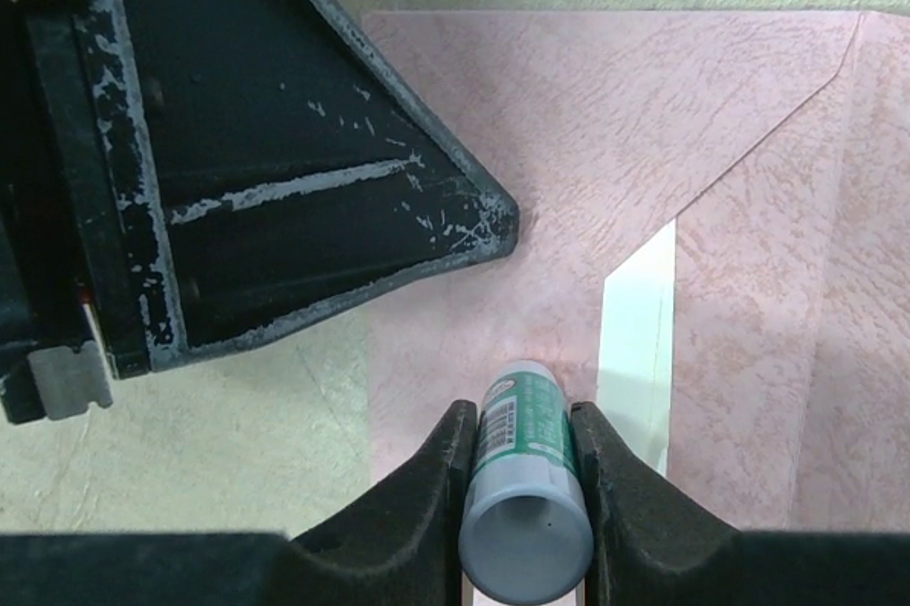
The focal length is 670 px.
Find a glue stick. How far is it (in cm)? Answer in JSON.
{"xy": [527, 530], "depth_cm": 10.2}
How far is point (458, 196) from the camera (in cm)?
13.7
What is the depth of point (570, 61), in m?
0.149
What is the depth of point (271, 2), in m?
0.099
